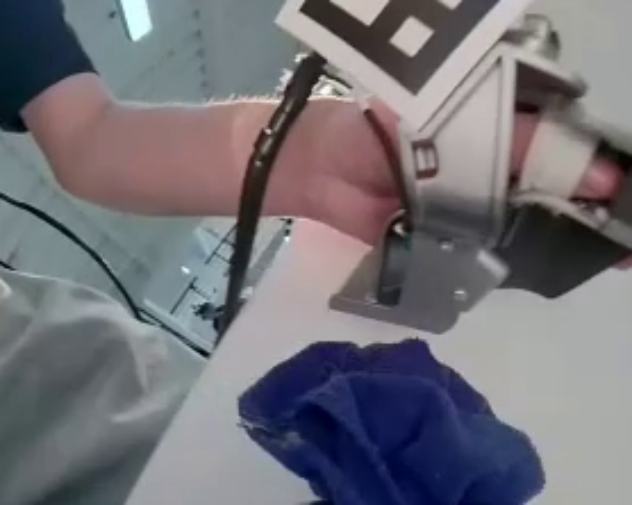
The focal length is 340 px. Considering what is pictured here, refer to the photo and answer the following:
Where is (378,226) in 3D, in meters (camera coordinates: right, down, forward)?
(0.029, -0.013, 0.161)

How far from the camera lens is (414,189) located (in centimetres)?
11.7

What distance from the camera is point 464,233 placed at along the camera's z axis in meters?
0.118

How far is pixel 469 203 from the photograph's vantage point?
0.110 m

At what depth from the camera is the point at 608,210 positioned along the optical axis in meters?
0.095

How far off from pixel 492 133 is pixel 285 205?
0.376 ft

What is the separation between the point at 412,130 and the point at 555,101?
0.049 metres

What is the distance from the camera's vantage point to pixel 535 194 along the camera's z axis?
10.7 centimetres

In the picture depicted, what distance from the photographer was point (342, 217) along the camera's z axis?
17.1 centimetres

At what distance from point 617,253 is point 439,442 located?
0.123 metres

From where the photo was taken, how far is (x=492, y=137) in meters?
0.097

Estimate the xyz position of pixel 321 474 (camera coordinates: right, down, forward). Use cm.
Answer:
(-0.1, 5.8, 8.0)

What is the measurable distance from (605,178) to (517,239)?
5.1cm

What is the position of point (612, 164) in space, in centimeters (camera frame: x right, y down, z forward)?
(9.8, -3.6, 9.2)

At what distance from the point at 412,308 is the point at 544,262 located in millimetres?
69

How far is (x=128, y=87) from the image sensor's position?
9.694 ft

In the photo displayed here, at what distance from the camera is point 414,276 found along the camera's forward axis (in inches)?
5.49

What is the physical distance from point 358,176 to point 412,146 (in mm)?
47
